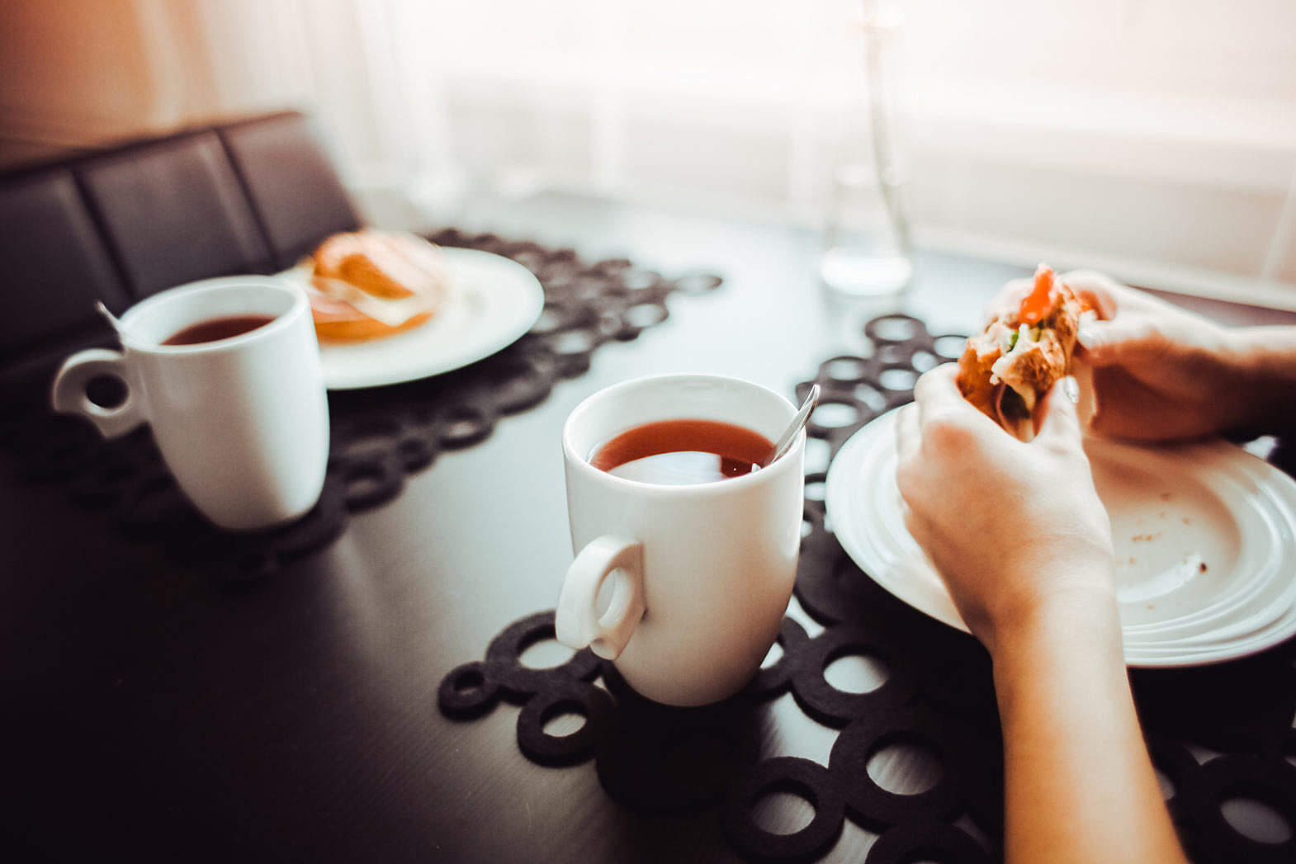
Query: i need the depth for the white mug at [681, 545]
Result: 30.8 centimetres or so.
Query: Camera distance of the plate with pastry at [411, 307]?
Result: About 56.2 centimetres from the camera.
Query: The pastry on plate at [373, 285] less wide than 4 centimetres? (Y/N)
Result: N
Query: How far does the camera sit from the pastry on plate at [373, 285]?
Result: 56.4 centimetres.
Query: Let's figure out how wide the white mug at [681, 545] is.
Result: Something like 6.8 centimetres.
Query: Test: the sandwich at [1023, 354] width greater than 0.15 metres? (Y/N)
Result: N
